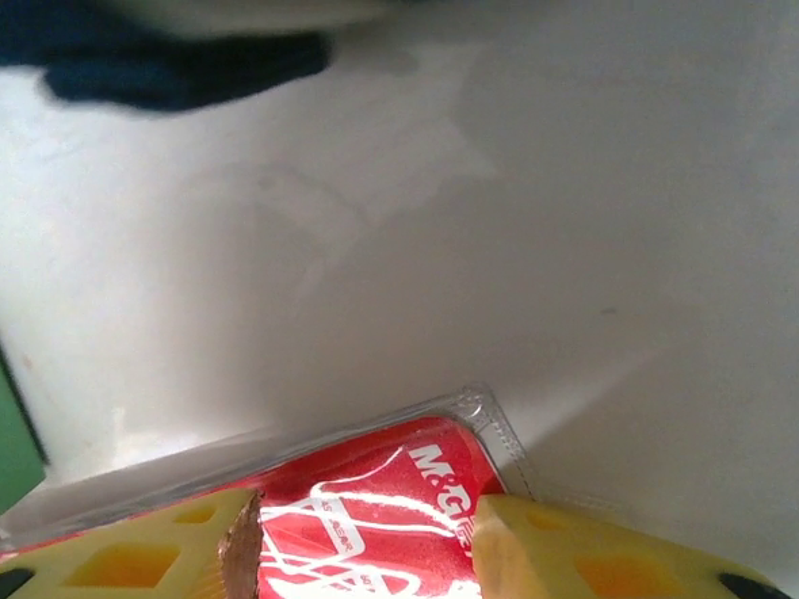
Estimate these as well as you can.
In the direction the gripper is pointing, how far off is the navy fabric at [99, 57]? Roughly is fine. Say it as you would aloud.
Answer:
fourteen millimetres
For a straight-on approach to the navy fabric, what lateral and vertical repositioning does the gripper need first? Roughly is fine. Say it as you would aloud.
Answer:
left thirty-nine millimetres, then up seventy-three millimetres
